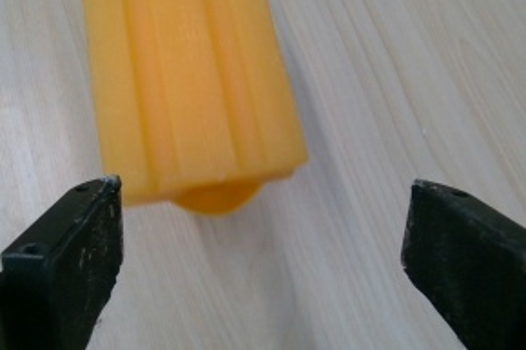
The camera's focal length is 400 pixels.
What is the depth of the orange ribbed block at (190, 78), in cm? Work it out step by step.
Actual size: about 7.5 cm
Edge pixels: (92, 89), (284, 68)
Size in the image = sqrt((284 - 92)^2 + (89 - 68)^2) = 193 px
Depth = focal length * actual size / size in the image = 400 * 7.5 / 193 = 15.5 cm
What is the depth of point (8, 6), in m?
0.237
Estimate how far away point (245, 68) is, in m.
0.151
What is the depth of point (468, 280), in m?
0.075
